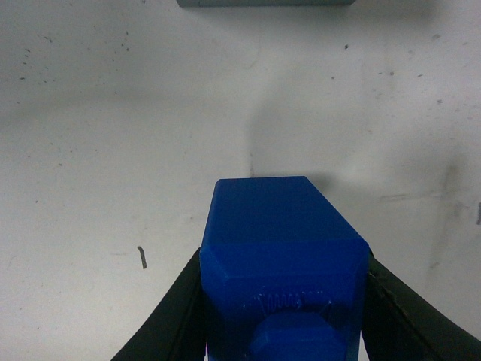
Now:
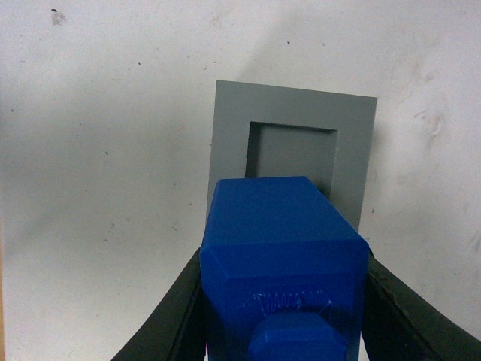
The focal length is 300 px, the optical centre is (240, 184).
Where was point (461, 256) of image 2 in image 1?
out of view
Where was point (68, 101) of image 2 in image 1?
out of view
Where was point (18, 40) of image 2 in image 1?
out of view
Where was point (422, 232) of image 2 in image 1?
out of view
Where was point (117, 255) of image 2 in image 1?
[42, 98]
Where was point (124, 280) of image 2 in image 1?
[61, 138]
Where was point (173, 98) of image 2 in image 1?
out of view
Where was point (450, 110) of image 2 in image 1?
out of view
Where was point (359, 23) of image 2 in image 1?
out of view
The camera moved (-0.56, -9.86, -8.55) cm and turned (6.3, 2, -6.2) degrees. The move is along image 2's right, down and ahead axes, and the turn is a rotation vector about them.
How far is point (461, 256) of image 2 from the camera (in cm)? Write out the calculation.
In image 1: out of view, so can't triangulate
Depth by eye ≈ 26.5 cm
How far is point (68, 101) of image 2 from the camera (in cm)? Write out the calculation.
In image 1: out of view, so can't triangulate
Depth by eye ≈ 22.6 cm
